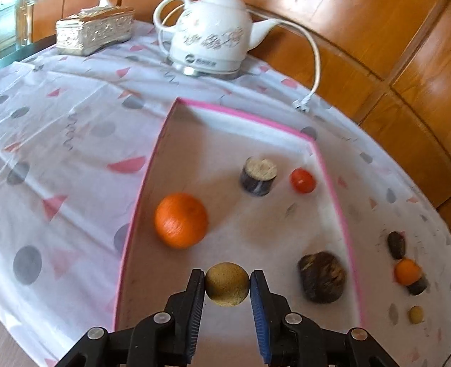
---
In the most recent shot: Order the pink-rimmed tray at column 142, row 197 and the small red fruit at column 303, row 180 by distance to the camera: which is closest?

The pink-rimmed tray is nearer the lens.

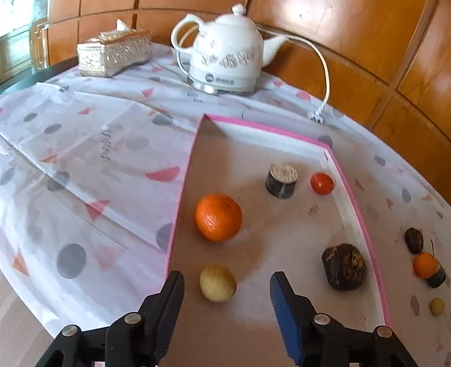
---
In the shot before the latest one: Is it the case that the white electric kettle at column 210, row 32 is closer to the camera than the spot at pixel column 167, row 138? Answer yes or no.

no

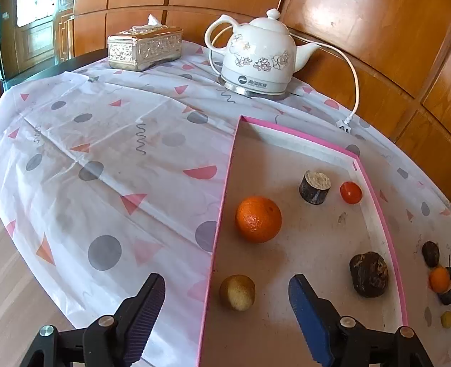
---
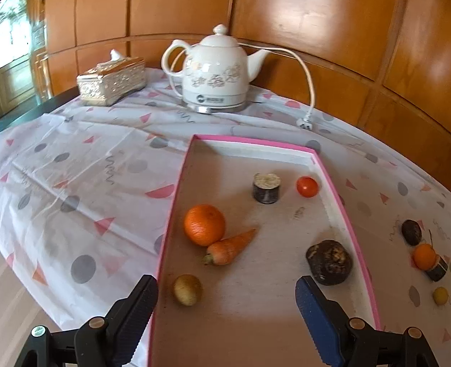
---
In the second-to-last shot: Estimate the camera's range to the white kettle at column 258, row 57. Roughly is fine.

I'd estimate 37 centimeters.

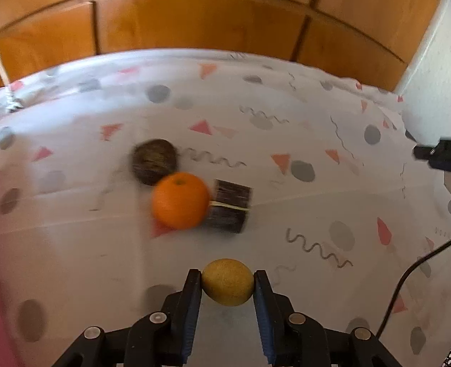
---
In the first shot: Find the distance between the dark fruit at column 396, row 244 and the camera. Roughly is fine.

25 centimeters.

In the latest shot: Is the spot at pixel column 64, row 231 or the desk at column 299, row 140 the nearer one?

Going with the spot at pixel column 64, row 231.

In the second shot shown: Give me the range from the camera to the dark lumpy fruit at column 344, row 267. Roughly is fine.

16 centimeters, roughly.

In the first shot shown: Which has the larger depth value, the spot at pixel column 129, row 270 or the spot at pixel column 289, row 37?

The spot at pixel column 289, row 37 sits farther back.

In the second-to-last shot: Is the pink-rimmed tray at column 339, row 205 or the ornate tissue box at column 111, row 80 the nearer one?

Closer: the pink-rimmed tray

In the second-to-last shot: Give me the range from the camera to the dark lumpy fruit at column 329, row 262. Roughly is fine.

I'd say 18 centimeters.

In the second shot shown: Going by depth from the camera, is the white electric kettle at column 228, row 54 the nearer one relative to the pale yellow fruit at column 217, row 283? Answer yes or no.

no

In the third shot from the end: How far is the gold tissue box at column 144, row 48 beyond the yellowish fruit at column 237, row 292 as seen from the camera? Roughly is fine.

Just about 29 centimeters.

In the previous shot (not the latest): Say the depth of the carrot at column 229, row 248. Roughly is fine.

19 centimeters.

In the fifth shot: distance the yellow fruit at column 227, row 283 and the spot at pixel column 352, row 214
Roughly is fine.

They're about 17 centimeters apart.

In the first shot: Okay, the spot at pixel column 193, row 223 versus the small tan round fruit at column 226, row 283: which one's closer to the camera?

Should be the small tan round fruit at column 226, row 283.

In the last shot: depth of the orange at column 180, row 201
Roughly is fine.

Looks like 14 centimeters.

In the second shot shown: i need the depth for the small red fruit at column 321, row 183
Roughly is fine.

Somewhere near 25 centimeters.

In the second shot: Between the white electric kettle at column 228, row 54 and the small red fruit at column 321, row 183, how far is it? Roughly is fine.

The distance is about 29 centimeters.

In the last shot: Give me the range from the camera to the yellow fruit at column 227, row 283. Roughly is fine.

Around 10 centimeters.

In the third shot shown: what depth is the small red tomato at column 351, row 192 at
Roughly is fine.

Roughly 24 centimeters.

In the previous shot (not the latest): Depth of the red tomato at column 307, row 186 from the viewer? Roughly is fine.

It's roughly 27 centimeters from the lens.

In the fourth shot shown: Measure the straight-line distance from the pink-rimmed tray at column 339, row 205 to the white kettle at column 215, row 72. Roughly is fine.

I get 33 centimeters.

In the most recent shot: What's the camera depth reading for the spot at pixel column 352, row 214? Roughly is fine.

About 20 centimeters from the camera.

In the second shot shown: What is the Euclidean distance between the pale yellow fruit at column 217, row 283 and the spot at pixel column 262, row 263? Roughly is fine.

6 centimeters or so.

